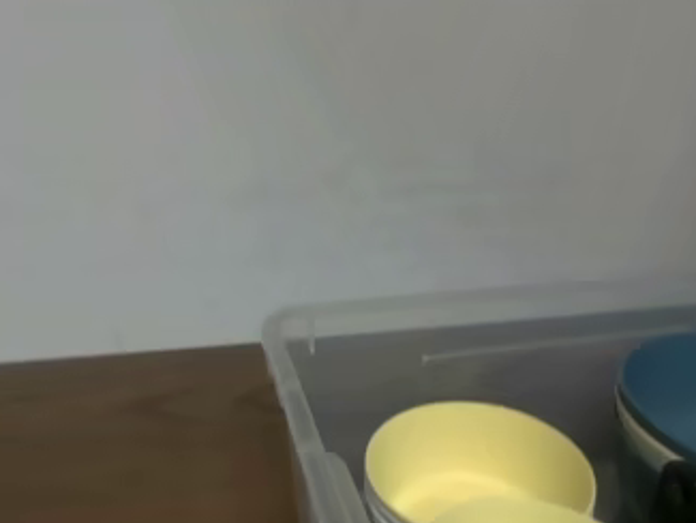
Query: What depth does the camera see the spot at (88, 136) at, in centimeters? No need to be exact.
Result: The camera is 58 centimeters from the spot at (88, 136).
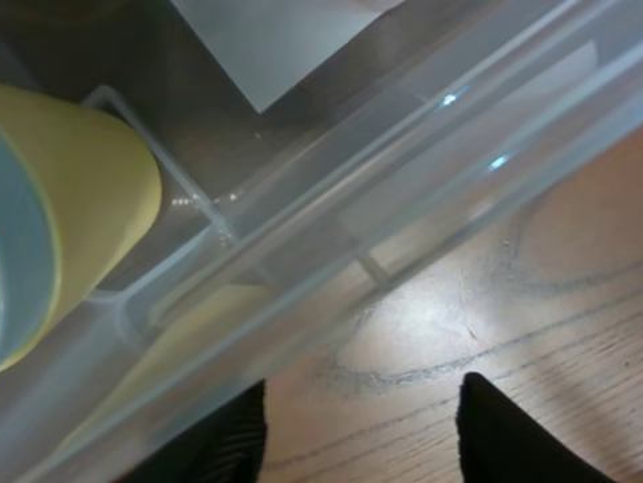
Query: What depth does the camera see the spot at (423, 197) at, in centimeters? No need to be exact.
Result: The camera is 18 centimeters from the spot at (423, 197).
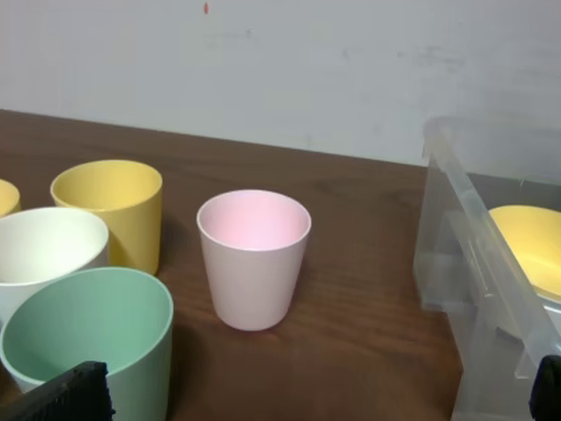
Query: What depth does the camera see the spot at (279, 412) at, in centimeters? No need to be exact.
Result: The camera is 27 centimeters from the spot at (279, 412).
